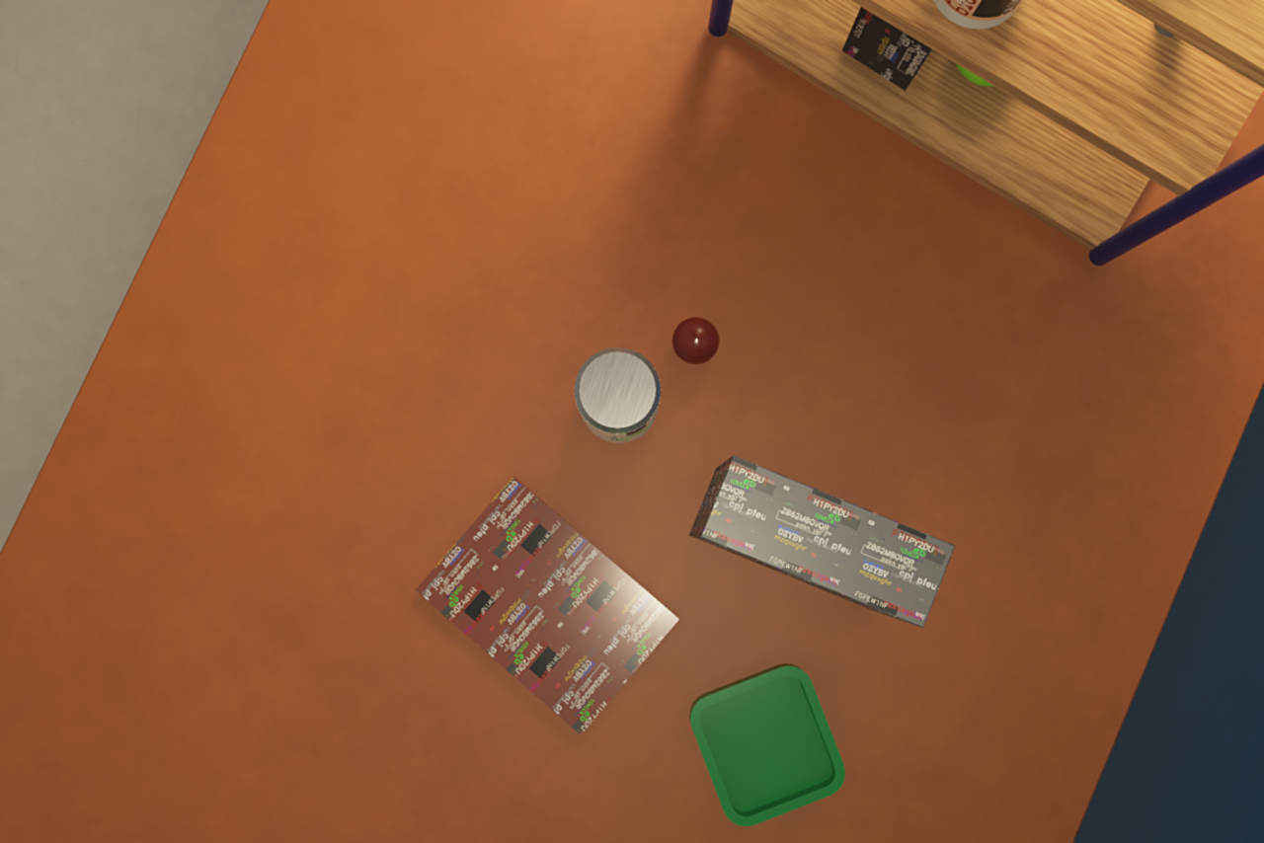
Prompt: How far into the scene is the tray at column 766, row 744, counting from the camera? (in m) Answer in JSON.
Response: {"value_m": 1.102}

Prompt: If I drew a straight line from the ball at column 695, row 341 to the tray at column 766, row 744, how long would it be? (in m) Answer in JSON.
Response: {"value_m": 0.340}

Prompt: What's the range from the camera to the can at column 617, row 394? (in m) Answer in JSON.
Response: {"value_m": 1.006}

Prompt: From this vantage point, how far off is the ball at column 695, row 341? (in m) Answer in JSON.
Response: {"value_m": 1.093}

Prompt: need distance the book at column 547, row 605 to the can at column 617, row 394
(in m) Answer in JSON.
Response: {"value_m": 0.208}

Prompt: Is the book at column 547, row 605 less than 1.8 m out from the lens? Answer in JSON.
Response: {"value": true}

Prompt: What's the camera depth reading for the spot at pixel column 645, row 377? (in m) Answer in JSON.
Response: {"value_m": 1.007}

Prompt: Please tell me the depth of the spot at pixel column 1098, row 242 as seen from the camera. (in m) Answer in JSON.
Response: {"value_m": 1.121}

